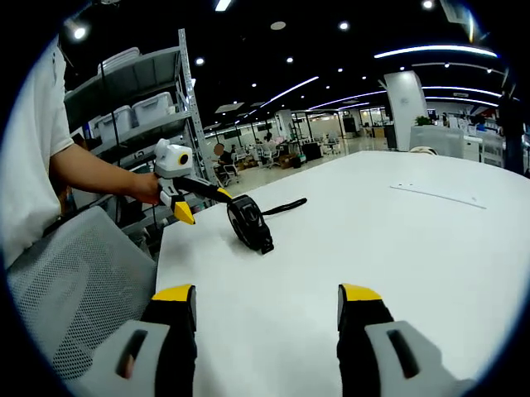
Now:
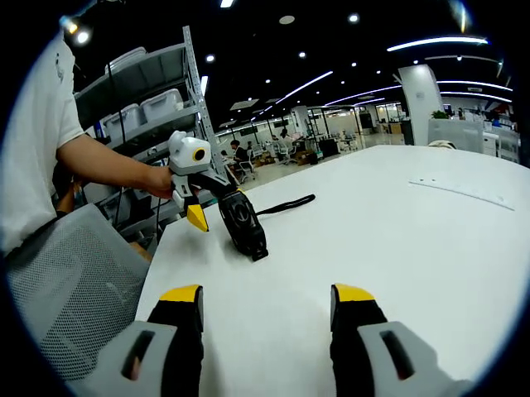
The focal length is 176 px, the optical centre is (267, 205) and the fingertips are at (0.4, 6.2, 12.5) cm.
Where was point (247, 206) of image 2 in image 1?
[255, 208]
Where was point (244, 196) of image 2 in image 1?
[251, 199]
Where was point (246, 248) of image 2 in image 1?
[254, 244]
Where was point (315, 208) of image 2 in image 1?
[307, 211]
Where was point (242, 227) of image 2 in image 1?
[251, 225]
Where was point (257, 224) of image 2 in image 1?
[263, 223]
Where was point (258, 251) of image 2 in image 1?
[266, 245]
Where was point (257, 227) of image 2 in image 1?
[264, 226]
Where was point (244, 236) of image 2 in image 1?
[252, 233]
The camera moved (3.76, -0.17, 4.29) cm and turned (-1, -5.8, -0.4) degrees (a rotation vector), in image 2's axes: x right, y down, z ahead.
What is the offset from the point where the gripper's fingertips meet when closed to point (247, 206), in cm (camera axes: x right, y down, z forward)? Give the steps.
Same point in image 1: (255, 208)
Lens distortion: small
With the camera's turn undone = (255, 208) rotated by (1, 5.8, 0.4) degrees = (273, 205)
Shift in x = 273 − 247 = 26 px
Pixels from centre = 273 − 267 = 6 px
Depth = (focal length × move right − pixels from centre × move ahead) / shift = (176 × 3.76 − 6 × 4.29) / 26 = (661.76 − 25.74) / 26 = 636.02 / 26 = 24.5 cm
Right of the camera = (x − centre x) × depth / focal length = (247 − 267) × 24.5 / 176 = -2.8 cm
Down from the camera = (y − centre y) × depth / focal length = (206 − 205) × 24.5 / 176 = 0.1 cm
From the fingertips = (right, down, depth) − fingertips = (-2.8, 0.1, 24.5) − (0.4, 6.2, 12.5) = (-3.2, -6.1, 12.0) cm
Is that point where the fingertips would close? no
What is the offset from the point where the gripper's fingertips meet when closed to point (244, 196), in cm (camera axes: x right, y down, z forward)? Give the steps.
Same point in image 1: (251, 199)
Lens distortion: small
With the camera's turn undone = (251, 199) rotated by (1, 5.8, 0.4) degrees = (269, 196)
Shift in x = 269 − 244 = 25 px
Pixels from centre = 269 − 267 = 2 px
Depth = (focal length × move right − pixels from centre × move ahead) / shift = (176 × 3.76 − 2 × 4.29) / 25 = (661.76 − 8.58) / 25 = 653.18 / 25 = 26.1 cm
Right of the camera = (x − centre x) × depth / focal length = (244 − 267) × 26.1 / 176 = -3.4 cm
Down from the camera = (y − centre y) × depth / focal length = (196 − 205) × 26.1 / 176 = -1.3 cm
From the fingertips = (right, down, depth) − fingertips = (-3.4, -1.3, 26.1) − (0.4, 6.2, 12.5) = (-3.8, -7.5, 13.6) cm
Is that point where the fingertips would close? no
